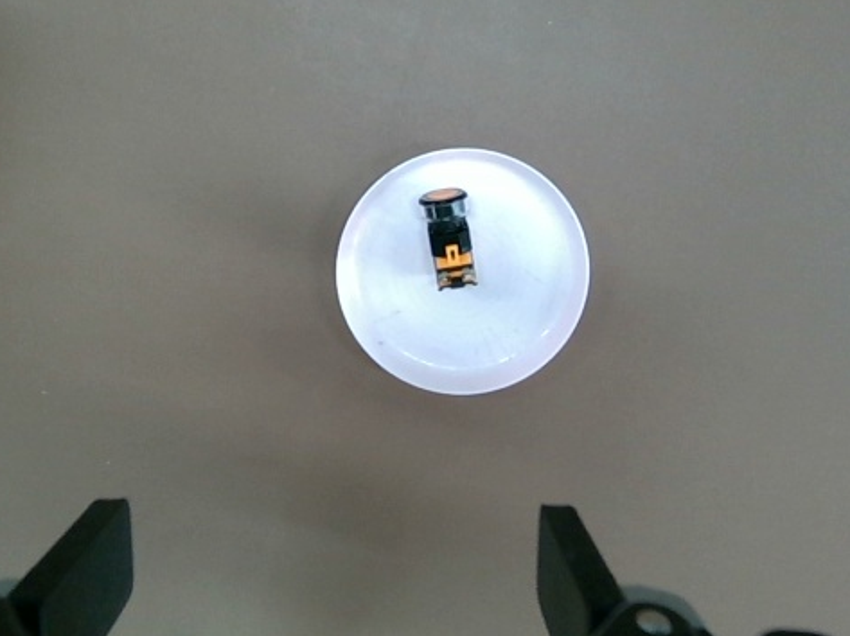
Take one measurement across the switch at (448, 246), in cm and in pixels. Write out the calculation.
Actual span ~ 7.0 cm
Edge pixels: (442, 189), (453, 287)
Span in pixels = sqrt((453 - 442)**2 + (287 - 189)**2) = 99 px
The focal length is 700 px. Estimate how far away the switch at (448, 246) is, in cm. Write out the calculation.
Distance from the camera = focal length * actual span / span in pixels = 700 * 7.0 / 99 = 49.5 cm
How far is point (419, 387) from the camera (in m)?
0.543
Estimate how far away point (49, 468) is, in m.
0.589
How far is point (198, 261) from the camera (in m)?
0.541
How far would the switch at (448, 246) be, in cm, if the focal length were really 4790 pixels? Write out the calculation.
Distance from the camera = focal length * actual span / span in pixels = 4790 * 7.0 / 99 = 338.7 cm
